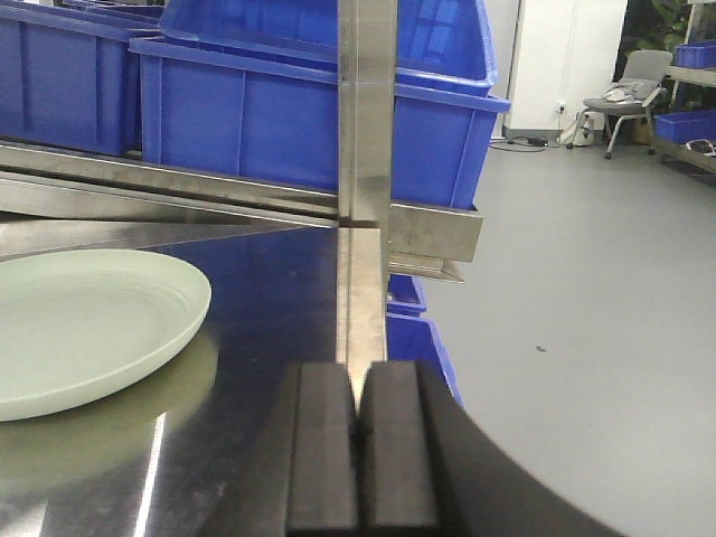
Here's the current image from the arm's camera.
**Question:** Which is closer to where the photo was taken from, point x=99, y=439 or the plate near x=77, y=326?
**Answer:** point x=99, y=439

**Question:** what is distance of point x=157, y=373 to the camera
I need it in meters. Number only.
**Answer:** 0.388

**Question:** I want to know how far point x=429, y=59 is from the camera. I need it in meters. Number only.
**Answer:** 1.045

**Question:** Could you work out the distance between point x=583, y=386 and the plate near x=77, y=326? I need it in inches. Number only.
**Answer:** 62.4

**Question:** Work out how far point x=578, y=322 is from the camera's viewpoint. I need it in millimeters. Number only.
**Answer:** 2042

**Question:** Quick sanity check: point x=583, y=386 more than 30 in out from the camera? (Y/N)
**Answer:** Y

